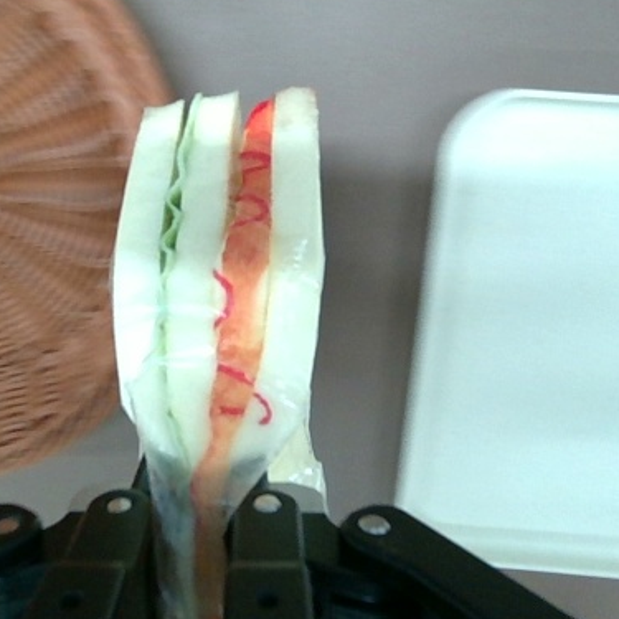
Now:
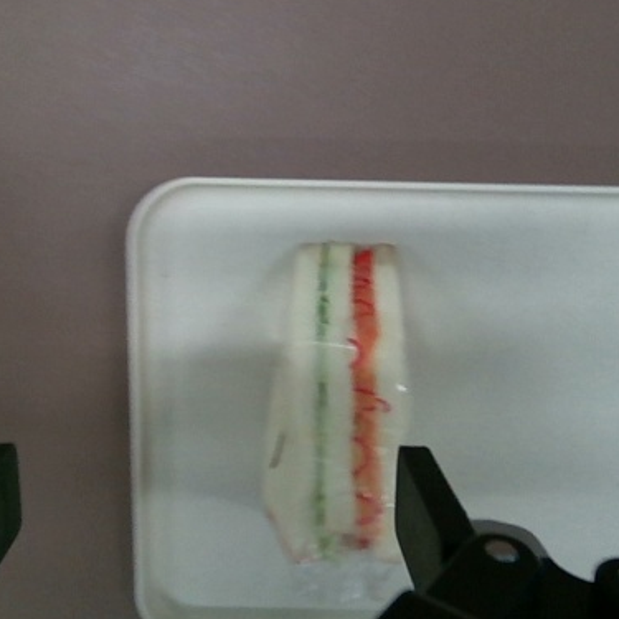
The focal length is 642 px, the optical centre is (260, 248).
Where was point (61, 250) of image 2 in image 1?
[361, 161]
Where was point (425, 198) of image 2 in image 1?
out of view
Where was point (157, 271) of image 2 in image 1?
[462, 188]
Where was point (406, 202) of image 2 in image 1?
out of view
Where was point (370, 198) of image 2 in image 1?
out of view
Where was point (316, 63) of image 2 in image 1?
out of view
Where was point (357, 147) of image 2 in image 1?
out of view
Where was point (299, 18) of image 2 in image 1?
out of view
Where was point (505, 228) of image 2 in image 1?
out of view
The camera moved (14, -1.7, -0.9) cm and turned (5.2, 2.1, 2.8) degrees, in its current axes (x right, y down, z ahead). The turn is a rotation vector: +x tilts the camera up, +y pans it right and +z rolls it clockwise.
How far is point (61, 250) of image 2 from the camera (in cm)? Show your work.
In image 1: (361, 161)
Lens distortion: small
With the camera's turn undone = (361, 161) rotated by (-5.2, -2.1, -2.8) degrees = (333, 216)
Disparity in x = 333 - 61 = 272 px
Pixels from centre = 333 - 260 = 73 px
Depth = (focal length * move right - pixels from centre * move ahead) / disparity = (642 * 14 - 73 * (-0.9)) / 272 = (8988 - (-65.7)) / 272 = 9053.7 / 272 = 33.3 cm
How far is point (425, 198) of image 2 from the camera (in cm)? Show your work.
In image 1: out of view, so can't triangulate
Depth by eye ≈ 32.1 cm
